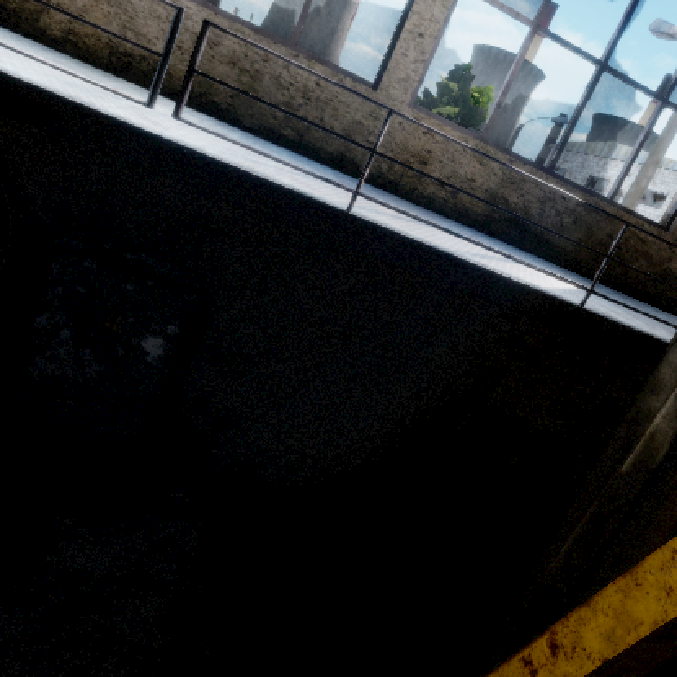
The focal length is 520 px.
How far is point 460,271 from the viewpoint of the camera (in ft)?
11.5

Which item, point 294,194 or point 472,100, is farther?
point 472,100

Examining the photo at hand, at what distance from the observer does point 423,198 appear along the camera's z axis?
5.65m

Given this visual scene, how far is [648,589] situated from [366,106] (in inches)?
182

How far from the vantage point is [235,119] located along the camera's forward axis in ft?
16.9

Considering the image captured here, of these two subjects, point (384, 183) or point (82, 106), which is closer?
point (82, 106)

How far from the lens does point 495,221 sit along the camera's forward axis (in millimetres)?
5836

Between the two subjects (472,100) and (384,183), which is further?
(472,100)

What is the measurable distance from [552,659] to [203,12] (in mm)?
5715

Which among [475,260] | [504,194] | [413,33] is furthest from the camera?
[504,194]

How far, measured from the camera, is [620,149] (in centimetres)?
3590

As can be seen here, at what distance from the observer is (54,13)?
4.64 meters

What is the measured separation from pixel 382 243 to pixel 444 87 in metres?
20.2

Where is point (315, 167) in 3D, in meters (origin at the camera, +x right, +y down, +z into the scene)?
(-0.21, -1.65, 4.88)

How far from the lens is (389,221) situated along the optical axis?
355cm

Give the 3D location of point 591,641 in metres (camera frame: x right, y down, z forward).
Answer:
(1.40, 1.64, 2.96)

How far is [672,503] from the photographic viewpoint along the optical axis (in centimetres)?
369

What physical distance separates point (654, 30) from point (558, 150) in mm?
9123

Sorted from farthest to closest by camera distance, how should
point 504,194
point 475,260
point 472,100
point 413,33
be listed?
point 472,100 → point 504,194 → point 413,33 → point 475,260

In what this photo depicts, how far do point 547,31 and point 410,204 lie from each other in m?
2.37

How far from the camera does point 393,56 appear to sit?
4.99m

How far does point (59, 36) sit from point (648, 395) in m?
5.87

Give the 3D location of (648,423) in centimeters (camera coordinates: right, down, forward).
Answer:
(225, 60, 369)
